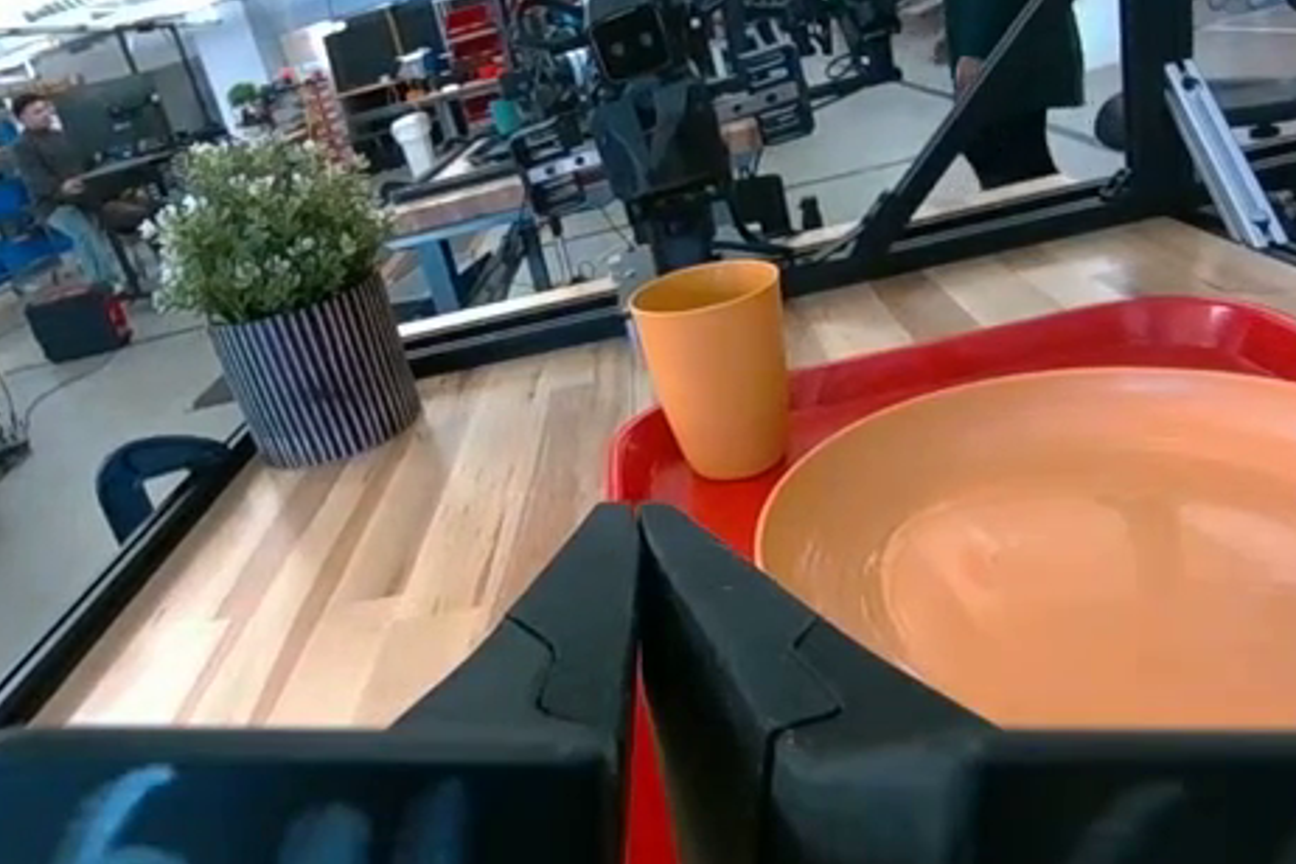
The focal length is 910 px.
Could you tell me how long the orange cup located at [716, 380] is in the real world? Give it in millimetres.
115 millimetres
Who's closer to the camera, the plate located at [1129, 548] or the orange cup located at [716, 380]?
The plate
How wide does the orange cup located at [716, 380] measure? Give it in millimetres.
67 millimetres
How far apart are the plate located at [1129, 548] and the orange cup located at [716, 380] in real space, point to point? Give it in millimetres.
191 millimetres
